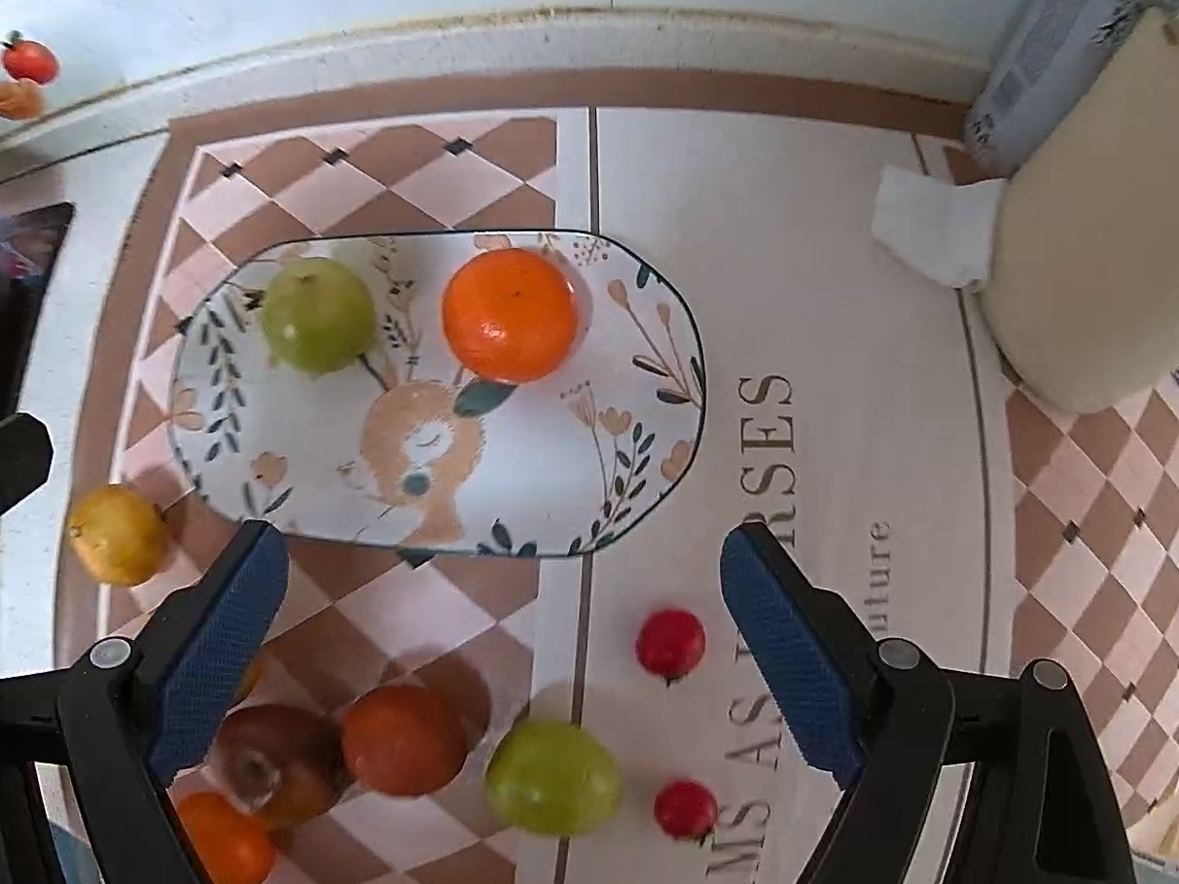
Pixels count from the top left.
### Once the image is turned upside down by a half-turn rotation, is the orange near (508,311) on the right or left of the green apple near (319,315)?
left

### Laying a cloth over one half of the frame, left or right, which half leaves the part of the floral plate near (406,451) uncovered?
right

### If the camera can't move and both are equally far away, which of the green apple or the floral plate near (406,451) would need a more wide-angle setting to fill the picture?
the floral plate

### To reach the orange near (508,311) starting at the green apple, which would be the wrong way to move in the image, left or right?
left

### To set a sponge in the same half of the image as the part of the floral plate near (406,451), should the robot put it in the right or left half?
left

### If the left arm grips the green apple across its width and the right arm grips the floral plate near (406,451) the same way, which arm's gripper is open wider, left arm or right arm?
right arm

